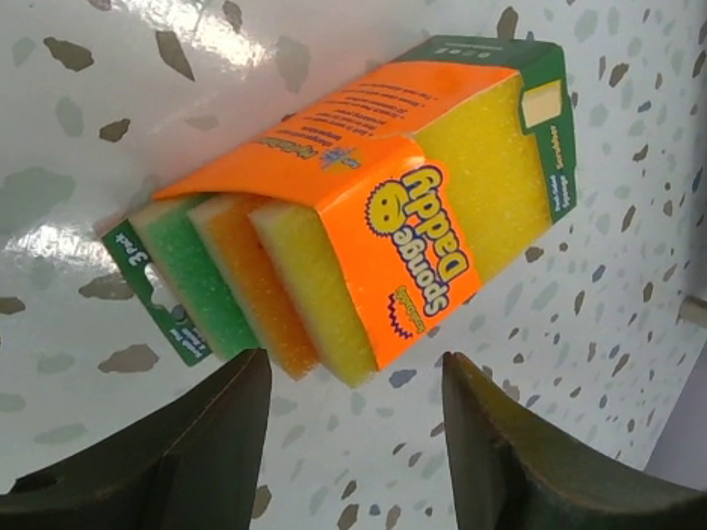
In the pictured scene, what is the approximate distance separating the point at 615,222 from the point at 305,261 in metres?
0.311

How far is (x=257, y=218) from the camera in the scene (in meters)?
0.169

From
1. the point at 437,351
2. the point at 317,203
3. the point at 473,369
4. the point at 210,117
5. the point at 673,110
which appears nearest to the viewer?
the point at 473,369

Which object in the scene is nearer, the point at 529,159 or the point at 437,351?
the point at 529,159

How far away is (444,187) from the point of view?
0.192 metres

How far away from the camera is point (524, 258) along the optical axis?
35.5cm

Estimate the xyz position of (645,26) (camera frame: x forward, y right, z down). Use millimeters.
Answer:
(349, 179, -146)

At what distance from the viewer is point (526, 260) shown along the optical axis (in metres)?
0.355

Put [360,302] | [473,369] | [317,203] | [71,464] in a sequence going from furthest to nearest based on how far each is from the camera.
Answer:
[360,302] > [317,203] > [473,369] > [71,464]

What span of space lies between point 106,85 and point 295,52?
2.69 inches

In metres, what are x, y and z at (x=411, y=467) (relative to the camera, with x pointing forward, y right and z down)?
(0.357, 0.036, 0.123)

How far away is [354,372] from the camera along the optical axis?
0.198 meters

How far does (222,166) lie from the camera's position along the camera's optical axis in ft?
0.647

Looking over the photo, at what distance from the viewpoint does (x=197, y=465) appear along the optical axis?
91 millimetres

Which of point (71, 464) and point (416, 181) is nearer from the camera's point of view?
point (71, 464)

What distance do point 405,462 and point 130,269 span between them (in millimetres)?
215

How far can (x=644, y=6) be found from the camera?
34.1 centimetres

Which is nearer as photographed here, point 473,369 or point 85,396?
point 473,369

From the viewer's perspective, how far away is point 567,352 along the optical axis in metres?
0.430

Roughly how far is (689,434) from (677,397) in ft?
0.200

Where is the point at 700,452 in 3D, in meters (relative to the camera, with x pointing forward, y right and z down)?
(0.636, 0.390, 0.211)

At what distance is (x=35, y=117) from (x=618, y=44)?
30.9 cm

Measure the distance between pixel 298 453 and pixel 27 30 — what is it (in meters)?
0.211
